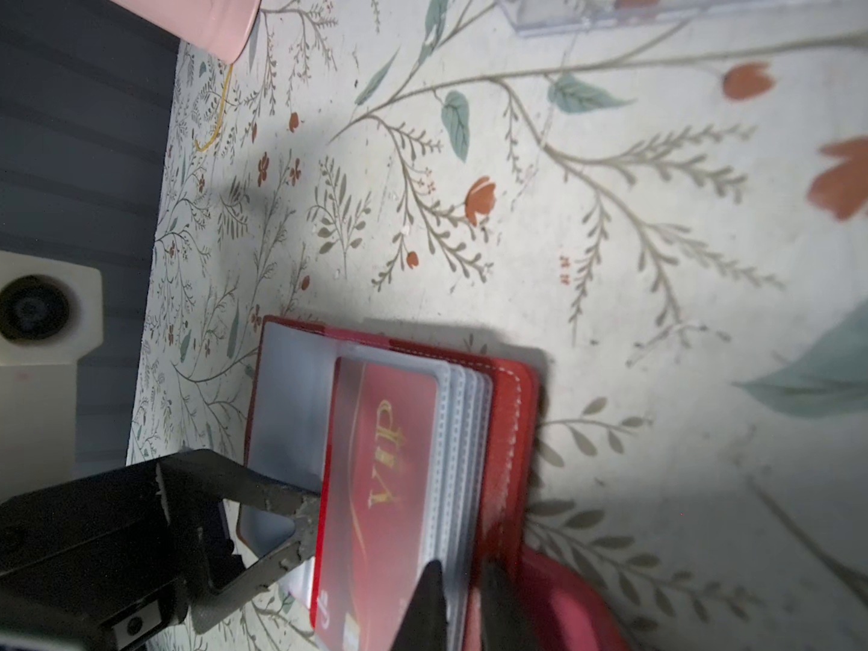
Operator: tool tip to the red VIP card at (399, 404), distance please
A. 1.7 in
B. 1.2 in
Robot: A.
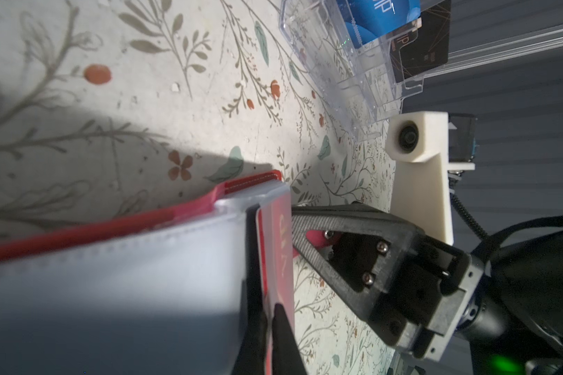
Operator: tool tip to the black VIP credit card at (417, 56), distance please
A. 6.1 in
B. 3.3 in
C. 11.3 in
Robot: C.
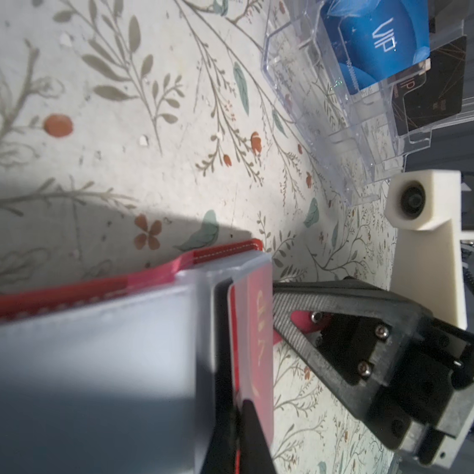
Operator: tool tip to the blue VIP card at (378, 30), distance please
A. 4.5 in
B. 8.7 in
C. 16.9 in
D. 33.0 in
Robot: B.
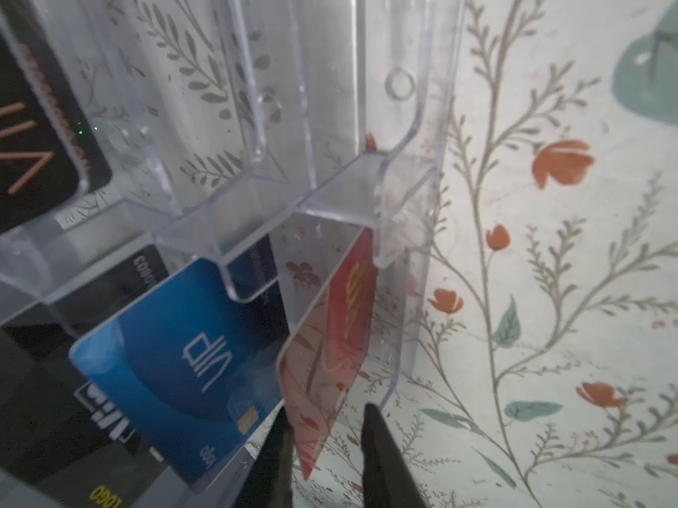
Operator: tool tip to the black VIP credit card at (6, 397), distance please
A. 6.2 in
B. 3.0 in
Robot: B.
